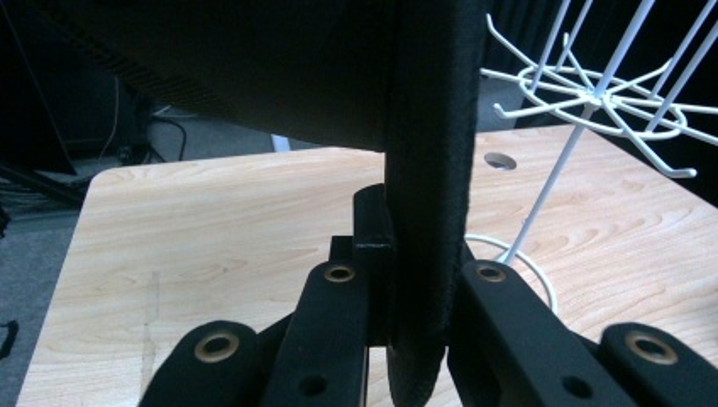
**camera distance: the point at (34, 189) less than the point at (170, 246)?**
Nope.

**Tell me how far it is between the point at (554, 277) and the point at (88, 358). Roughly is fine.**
Approx. 43 cm.

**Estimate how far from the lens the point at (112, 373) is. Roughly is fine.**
Approx. 27 cm.

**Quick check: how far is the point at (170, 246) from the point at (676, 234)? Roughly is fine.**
Approx. 60 cm.

